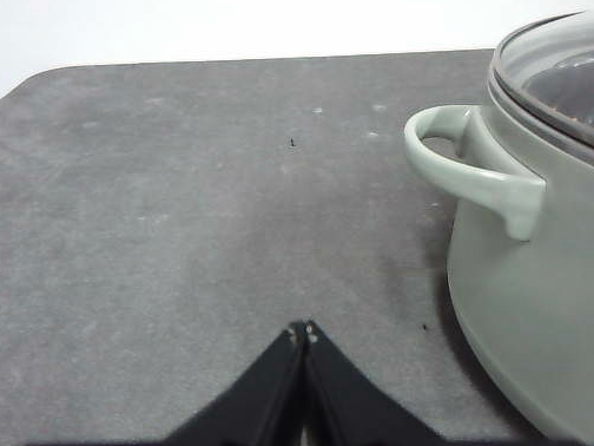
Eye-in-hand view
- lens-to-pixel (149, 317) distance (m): 0.317
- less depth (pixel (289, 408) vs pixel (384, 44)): pixel (289, 408)
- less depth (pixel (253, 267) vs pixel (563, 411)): pixel (563, 411)
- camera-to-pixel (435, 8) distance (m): 0.729
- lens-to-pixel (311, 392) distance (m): 0.103
